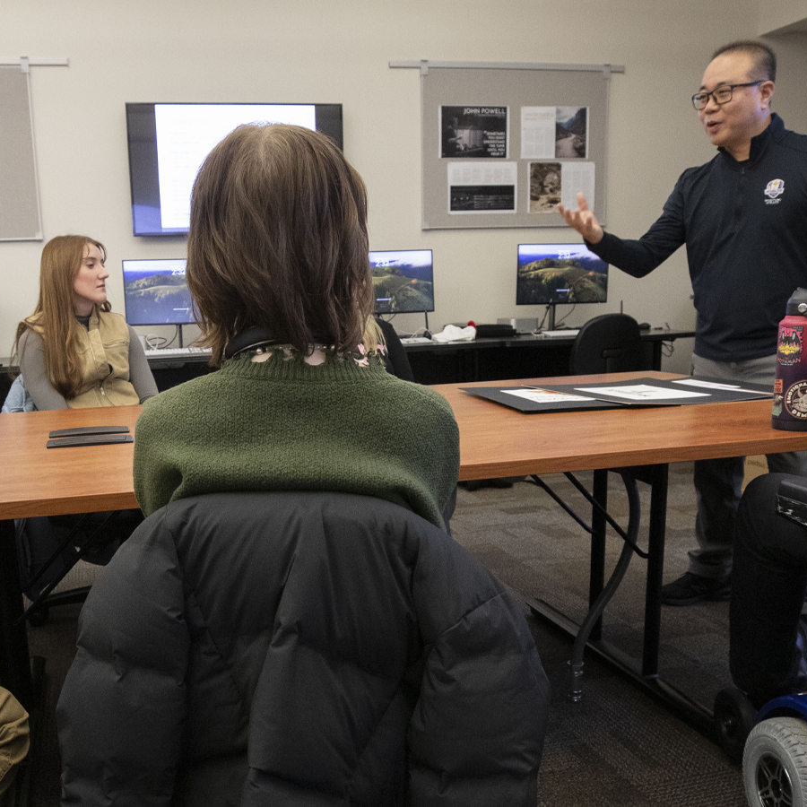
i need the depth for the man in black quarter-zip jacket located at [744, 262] 8.8 ft
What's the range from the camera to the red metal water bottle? 6.1 ft
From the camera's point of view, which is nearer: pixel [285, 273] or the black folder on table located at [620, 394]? pixel [285, 273]
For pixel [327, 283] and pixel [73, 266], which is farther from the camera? pixel [73, 266]
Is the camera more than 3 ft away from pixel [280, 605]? yep
